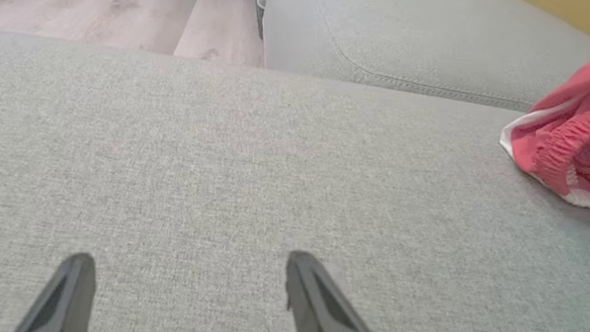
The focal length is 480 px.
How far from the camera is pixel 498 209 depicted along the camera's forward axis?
0.272 metres

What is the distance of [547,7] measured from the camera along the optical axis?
1.286 meters

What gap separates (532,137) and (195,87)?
0.707 feet

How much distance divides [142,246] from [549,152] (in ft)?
0.751

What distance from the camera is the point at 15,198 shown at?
0.189 m

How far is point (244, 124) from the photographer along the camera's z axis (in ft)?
0.968

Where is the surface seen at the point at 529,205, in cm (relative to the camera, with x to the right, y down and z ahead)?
(12.1, 2.2, 28.3)

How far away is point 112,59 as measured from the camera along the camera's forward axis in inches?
14.35

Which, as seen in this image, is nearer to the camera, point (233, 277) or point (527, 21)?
point (233, 277)

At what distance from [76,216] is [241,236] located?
71 mm

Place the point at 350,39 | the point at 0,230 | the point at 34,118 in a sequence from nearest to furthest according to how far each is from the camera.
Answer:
the point at 0,230 < the point at 34,118 < the point at 350,39

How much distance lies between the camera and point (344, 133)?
31.4 centimetres

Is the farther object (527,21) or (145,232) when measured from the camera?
(527,21)

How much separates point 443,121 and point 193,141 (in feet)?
0.624

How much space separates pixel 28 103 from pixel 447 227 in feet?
0.775

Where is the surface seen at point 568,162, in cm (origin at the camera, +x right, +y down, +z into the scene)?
(13.9, 0.0, 28.5)

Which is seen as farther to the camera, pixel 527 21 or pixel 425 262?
pixel 527 21

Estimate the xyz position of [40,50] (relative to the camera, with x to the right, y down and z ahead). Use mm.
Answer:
(-191, -90, 349)

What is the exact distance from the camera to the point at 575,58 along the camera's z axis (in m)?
0.762

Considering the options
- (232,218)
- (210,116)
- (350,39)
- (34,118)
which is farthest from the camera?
(350,39)

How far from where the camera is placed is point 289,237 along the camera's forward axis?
0.693 ft

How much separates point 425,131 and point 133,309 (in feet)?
0.793

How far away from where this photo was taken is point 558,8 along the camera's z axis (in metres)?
1.244
